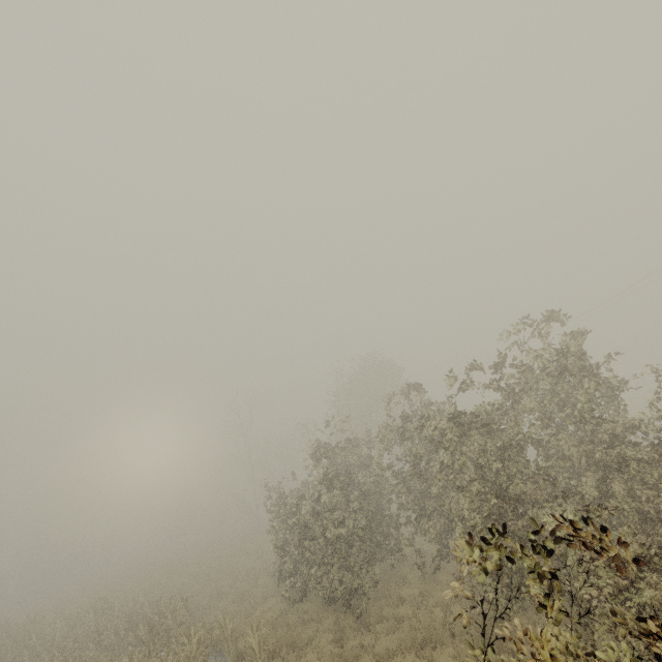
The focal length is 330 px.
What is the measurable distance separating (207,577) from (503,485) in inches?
923

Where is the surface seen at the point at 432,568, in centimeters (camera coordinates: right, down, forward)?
(391, 911, 1270)

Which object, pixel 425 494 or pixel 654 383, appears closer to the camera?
pixel 425 494

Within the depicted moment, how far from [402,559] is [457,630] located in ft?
13.5

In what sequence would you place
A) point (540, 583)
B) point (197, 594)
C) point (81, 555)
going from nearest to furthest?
point (540, 583)
point (197, 594)
point (81, 555)

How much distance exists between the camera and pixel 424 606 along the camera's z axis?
10492mm

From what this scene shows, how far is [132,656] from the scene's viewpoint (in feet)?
35.8

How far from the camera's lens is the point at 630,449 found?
7.54 metres

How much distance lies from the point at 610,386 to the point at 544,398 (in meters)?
1.68

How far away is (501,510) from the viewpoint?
8.10m

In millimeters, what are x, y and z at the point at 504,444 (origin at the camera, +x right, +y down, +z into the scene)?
(4380, 2863, 8367)

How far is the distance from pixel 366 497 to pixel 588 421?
28.2 ft

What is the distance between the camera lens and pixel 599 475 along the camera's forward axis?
8.32m

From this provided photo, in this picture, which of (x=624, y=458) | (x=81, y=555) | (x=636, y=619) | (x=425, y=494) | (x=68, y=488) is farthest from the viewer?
(x=68, y=488)

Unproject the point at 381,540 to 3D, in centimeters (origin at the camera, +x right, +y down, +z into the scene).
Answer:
(200, 835, 1319)

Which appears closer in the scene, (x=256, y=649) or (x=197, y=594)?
(x=256, y=649)

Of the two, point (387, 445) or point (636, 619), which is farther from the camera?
point (387, 445)

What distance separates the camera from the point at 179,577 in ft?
88.5

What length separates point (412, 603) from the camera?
36.5 feet
